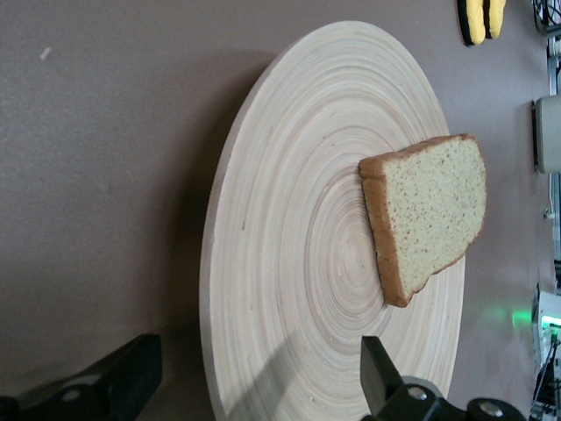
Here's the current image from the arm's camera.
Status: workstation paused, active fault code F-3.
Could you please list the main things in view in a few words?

Bread slice, round wooden plate, black gripper fingers

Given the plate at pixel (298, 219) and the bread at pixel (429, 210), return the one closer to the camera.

That would be the plate.

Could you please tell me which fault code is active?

Fault code F-3

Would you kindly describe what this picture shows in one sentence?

A slice of bread rests on a round wooden plate on a brownish-grey surface, with black gripper fingers at the bottom edge.

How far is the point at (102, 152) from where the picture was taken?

Depth: 12.9 cm.

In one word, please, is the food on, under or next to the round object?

On

